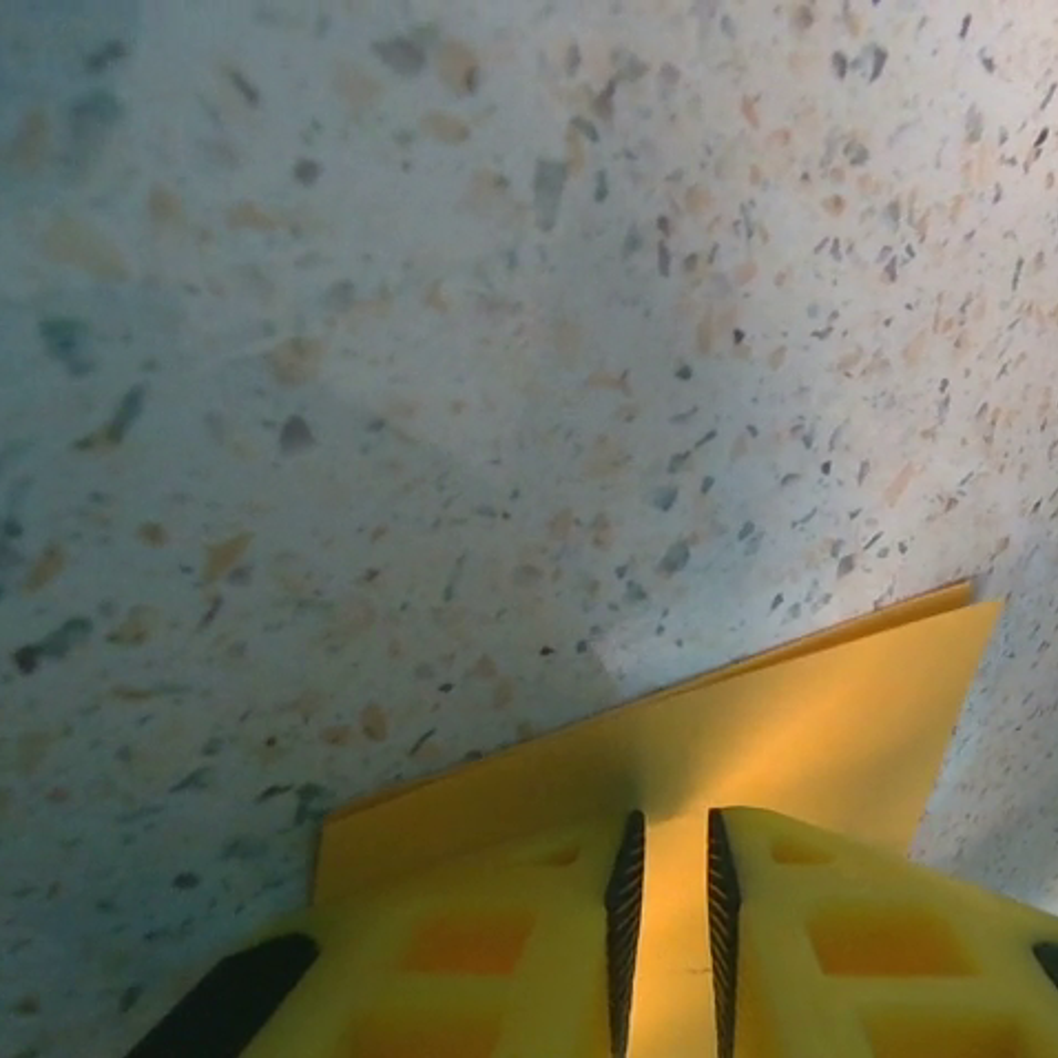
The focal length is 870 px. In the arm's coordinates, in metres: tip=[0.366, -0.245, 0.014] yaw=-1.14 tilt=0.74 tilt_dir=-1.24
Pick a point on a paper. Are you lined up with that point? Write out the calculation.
Paper: pixel (817, 720)
Where the gripper would land if lowered vertically: (650, 827)
Error right in the image ≈ 0.027 m
Error up in the image ≈ 0.000 m
Image right, in the arm's axes = (cos(yaw), sin(yaw)) = (cos(-1.14), sin(-1.14)) = (0.418, -0.909)
Image up, in the arm's axes = (-sin(yaw), cos(yaw)) = (0.909, 0.418)
Move = error right × image right + error up × image up = 0.027 × (0.418, -0.909) + 0.000 × (0.909, 0.418) = (0.011, -0.025) m
New position = tip + move = (0.366, -0.245) + (0.011, -0.025) = (0.377, -0.270) m
Distance to move = √(0.011² + (-0.025)²) = 0.027 m
Lined up (within 0.02 m)? 0.027 ≥ 0.02, so no
